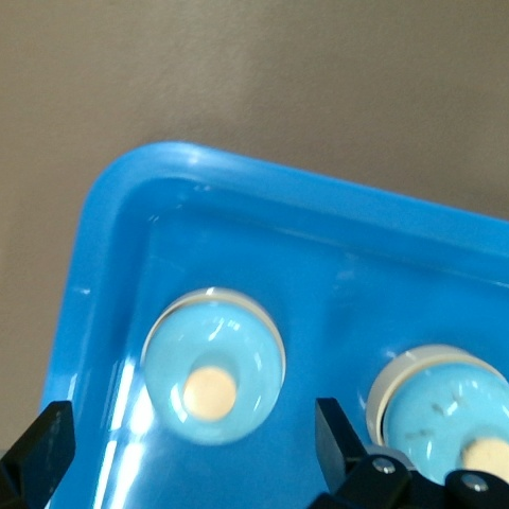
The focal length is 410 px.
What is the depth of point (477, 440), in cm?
15.6
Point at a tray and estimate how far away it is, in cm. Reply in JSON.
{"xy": [197, 164], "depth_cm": 15.5}
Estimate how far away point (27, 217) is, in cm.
19.2
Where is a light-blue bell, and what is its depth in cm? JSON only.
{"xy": [213, 367], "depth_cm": 15.3}
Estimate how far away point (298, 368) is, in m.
0.195
